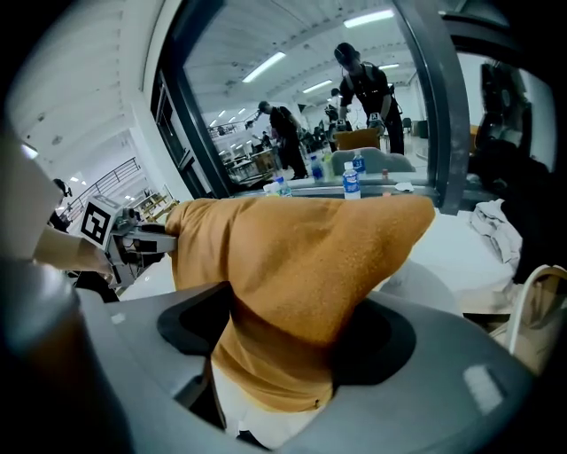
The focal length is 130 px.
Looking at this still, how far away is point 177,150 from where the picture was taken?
4.958 ft

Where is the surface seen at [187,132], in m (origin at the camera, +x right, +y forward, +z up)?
(-0.901, 0.953, 0.875)

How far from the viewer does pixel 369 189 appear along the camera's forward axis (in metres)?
0.537

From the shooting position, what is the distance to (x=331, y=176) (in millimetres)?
936

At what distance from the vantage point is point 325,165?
2.893 ft

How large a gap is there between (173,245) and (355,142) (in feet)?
3.782

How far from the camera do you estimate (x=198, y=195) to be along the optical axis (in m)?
1.929

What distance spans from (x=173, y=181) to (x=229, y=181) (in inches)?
43.89

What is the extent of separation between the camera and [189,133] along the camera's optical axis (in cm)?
96.6

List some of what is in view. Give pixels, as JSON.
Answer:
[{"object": "pillow", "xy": [301, 265]}]

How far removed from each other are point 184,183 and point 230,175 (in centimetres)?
104.3

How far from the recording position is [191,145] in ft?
3.356

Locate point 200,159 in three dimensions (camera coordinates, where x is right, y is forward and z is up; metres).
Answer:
(-0.805, 1.112, 0.647)

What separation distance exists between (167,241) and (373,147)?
3.721 ft

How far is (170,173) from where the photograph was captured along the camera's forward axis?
156.3 centimetres
